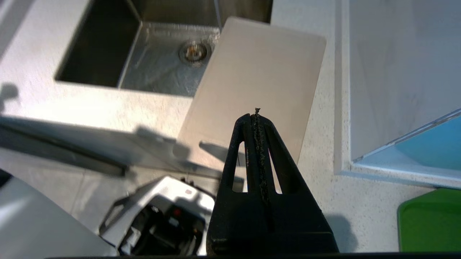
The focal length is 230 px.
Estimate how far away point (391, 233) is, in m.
0.43
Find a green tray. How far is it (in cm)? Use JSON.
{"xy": [428, 213], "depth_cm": 43.2}
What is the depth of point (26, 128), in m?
0.64
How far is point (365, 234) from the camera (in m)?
0.43
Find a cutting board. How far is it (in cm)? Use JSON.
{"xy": [261, 74], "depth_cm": 54.4}
